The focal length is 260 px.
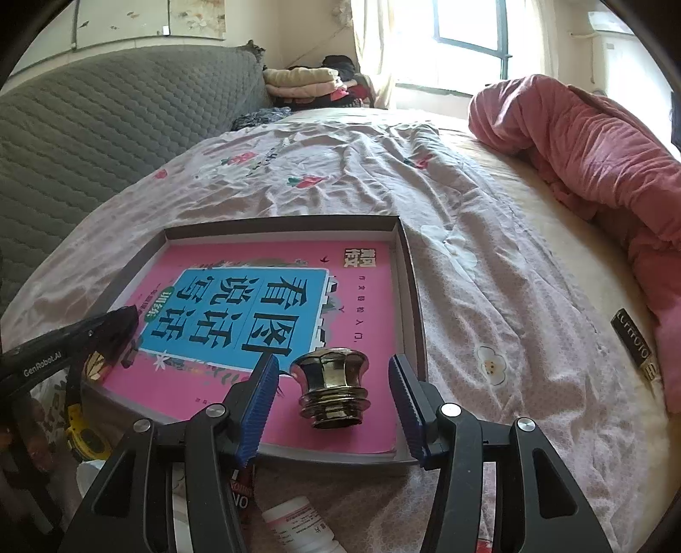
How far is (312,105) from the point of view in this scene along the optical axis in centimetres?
144.1

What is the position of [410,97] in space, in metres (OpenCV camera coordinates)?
(0.750, -1.965, 2.045)

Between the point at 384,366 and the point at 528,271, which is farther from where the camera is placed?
the point at 528,271

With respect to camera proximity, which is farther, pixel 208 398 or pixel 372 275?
pixel 372 275

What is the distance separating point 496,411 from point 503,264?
0.492ft

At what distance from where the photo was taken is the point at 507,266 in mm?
220

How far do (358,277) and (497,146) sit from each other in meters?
0.780

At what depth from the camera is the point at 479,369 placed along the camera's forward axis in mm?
156

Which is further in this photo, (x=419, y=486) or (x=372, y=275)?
(x=372, y=275)

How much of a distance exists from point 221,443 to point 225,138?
3.106 ft

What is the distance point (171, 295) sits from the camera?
0.233 m

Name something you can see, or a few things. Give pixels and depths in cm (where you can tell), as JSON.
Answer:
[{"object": "book", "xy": [366, 281], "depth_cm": 22.8}, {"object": "crumpled pink duvet", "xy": [596, 145]}, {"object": "brass knob", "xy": [332, 389], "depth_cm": 11.8}]

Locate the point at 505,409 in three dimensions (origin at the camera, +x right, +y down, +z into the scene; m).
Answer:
(0.118, 0.082, 0.142)

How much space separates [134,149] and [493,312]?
1026 mm

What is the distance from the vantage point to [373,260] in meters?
0.247

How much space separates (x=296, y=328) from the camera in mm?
194

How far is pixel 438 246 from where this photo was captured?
24.4 centimetres

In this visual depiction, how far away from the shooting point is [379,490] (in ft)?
0.364
